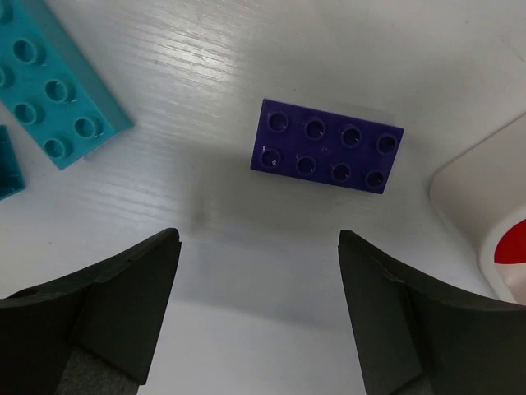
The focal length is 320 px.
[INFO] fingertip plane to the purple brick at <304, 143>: 3 centimeters
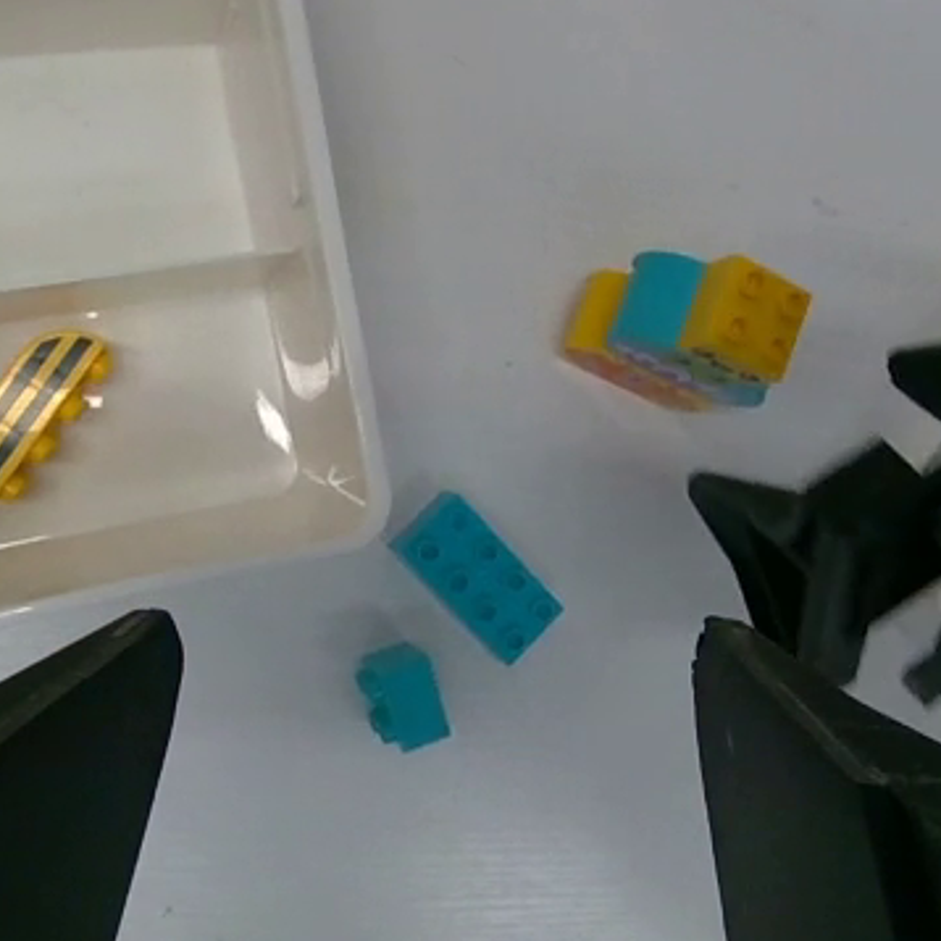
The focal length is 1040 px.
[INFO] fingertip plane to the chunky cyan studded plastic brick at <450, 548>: 15 centimeters
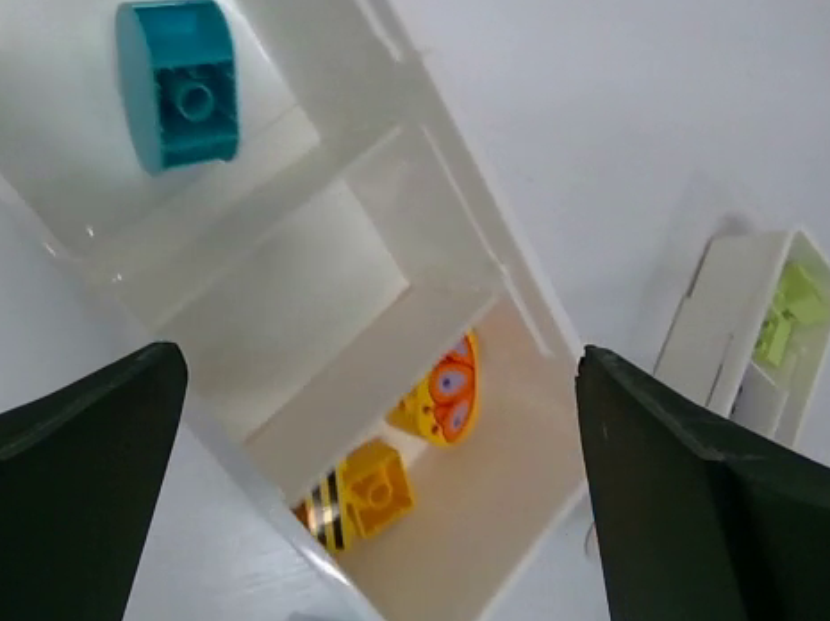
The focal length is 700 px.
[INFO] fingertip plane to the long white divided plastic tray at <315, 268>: 14 centimeters
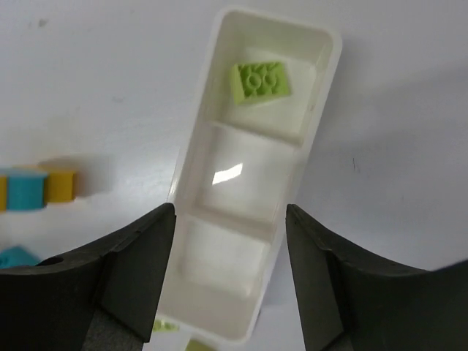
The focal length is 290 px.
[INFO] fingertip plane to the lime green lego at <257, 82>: 14 centimeters
